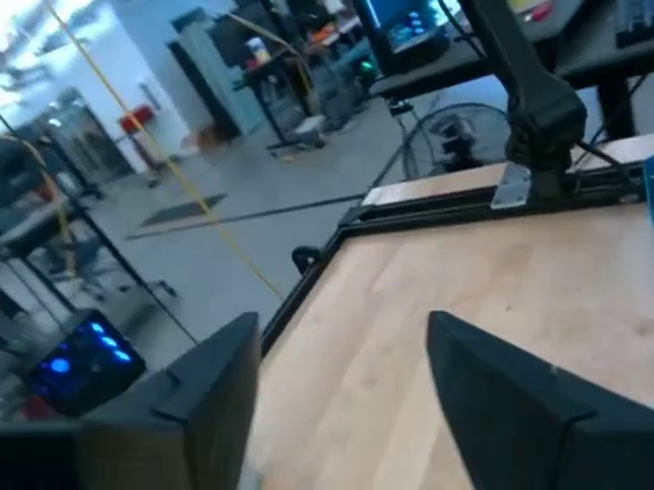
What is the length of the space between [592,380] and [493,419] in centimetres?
41.9

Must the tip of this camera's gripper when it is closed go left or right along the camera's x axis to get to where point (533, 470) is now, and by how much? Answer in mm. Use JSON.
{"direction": "right", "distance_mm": 28}

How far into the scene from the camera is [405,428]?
0.466 meters

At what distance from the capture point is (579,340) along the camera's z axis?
0.463 m

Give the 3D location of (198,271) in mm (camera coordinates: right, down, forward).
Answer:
(-1035, 213, 3482)

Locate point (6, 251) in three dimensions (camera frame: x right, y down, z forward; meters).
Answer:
(-1.993, 0.037, 2.602)

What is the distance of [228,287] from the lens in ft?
9.889

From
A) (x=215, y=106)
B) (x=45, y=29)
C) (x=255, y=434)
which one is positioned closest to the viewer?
(x=255, y=434)

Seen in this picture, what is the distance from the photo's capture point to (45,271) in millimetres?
3077

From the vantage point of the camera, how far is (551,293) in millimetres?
531

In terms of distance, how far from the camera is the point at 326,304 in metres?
0.718

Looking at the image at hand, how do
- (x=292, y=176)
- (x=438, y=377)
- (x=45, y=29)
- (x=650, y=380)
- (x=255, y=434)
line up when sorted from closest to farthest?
1. (x=438, y=377)
2. (x=650, y=380)
3. (x=255, y=434)
4. (x=292, y=176)
5. (x=45, y=29)

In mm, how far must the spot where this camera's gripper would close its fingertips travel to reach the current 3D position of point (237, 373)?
34

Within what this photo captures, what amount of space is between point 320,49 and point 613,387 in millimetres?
4824

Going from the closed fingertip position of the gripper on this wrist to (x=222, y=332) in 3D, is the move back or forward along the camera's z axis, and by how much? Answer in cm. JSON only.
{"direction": "back", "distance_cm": 1.8}

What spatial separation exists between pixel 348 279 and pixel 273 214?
3083 millimetres

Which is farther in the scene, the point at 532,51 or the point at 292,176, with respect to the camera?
the point at 292,176

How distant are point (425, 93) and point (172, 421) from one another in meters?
1.174

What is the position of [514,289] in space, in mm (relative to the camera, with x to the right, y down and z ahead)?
(233, 55, 564)

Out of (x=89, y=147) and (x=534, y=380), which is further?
(x=89, y=147)

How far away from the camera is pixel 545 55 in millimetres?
917

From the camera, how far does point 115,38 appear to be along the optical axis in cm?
552.8

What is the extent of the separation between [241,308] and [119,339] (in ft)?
2.465

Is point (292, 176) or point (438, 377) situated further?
point (292, 176)

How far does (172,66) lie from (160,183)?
1.624 metres

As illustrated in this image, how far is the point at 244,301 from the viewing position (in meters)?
2.740

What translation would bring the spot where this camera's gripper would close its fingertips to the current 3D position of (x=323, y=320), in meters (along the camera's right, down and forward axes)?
(-0.010, 0.097, 0.574)
